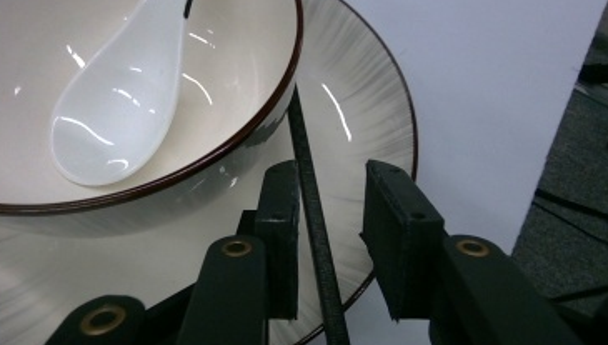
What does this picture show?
A dark gripper reaches over a cream bowl holding a white spoon, with the bowl resting on a brown-rimmed plate.
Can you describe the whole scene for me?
A cream bowl with a brown rim sits on a matching plate on a white surface, and a white spoon lies inside the bowl. Two black gripper jaws reach in from the bottom, with a thin dark stick-like object visible between them. Dark grey flooring and some black cables show at the right edge.
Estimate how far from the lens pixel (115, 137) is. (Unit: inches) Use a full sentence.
In camera coordinates, pixel (115, 137) has a depth of 4.7 inches.
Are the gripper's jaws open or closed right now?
The gripper's jaws are open, with a clear gap between them.
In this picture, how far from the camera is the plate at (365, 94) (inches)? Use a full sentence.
The plate at (365, 94) has a depth from the camera of 6.2 inches.
